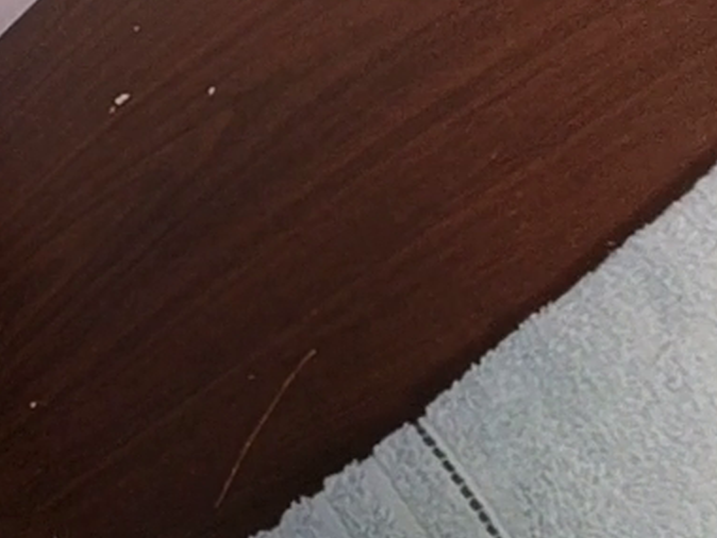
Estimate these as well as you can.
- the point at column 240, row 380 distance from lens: 0.188 m
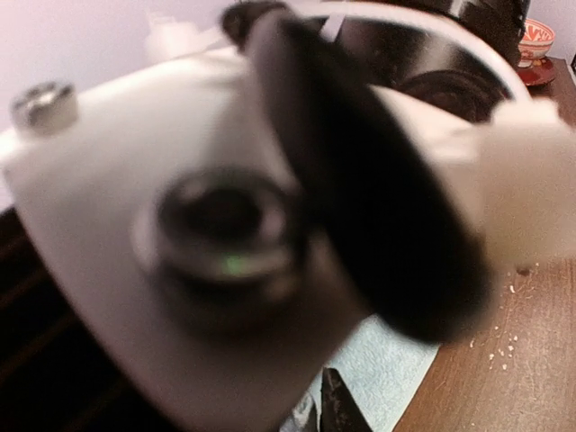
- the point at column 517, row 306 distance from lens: 0.186 m
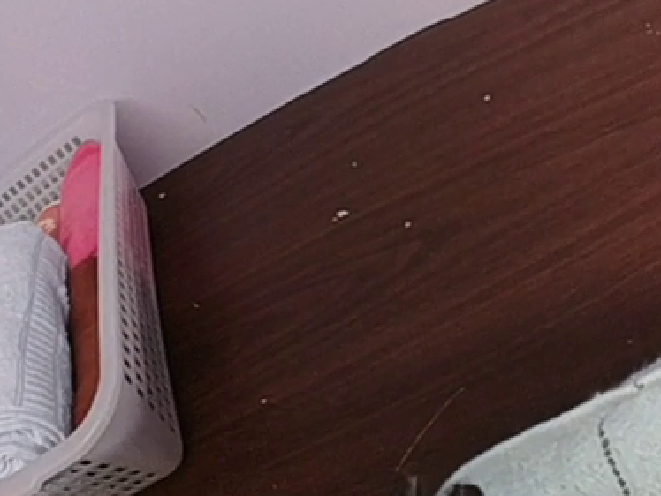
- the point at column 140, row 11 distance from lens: 0.464 m
